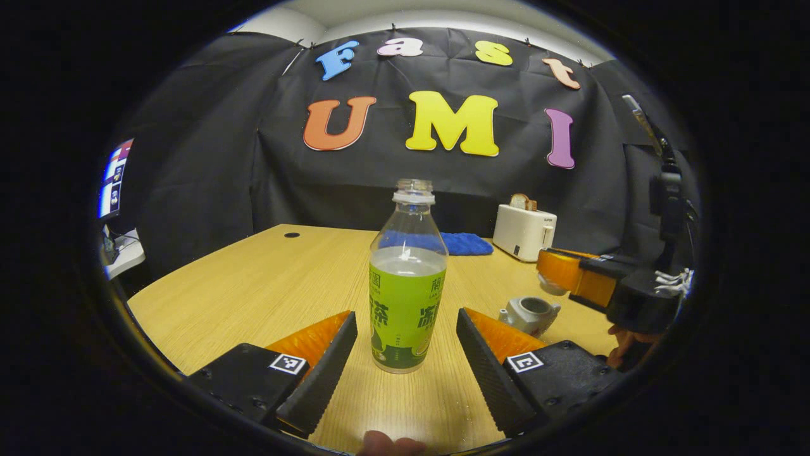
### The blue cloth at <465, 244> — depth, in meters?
0.543

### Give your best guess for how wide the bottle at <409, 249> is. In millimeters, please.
49

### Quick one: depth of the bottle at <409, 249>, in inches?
4.9

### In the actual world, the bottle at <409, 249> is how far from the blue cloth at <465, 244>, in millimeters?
450

